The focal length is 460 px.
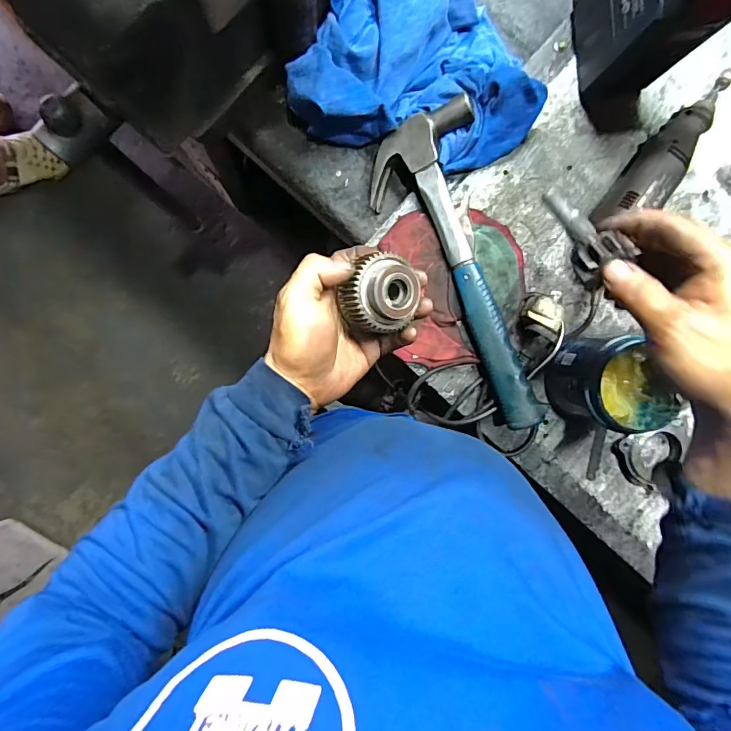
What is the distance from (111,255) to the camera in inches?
52.07

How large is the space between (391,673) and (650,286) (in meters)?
0.268

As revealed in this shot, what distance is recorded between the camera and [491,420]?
0.512m

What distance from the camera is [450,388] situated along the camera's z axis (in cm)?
50.3

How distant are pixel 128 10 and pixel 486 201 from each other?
1.160 ft

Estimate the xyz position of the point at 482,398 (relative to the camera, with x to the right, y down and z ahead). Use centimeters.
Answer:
(12.7, 3.6, 50.0)

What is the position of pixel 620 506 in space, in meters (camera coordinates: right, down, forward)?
(0.293, 0.163, 0.528)

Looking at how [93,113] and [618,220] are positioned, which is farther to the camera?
[93,113]

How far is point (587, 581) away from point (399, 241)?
1.143 feet

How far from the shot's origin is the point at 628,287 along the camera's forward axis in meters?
0.301

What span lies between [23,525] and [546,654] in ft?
4.916

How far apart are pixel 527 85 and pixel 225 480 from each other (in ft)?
1.475

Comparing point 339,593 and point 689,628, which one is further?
point 689,628

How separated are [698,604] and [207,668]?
1.051 ft

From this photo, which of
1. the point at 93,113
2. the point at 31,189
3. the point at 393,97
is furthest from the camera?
the point at 31,189

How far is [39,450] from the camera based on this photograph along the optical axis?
1317 millimetres

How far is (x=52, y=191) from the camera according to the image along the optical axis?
1269 millimetres

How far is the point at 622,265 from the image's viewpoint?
1.005 ft

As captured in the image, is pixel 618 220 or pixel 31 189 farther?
pixel 31 189

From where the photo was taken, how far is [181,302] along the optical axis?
132.5 centimetres

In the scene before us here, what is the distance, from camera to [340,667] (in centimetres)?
19.5

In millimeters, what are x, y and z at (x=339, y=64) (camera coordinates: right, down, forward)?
(-23, -269, 410)

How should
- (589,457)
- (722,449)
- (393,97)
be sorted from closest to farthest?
(722,449) → (393,97) → (589,457)
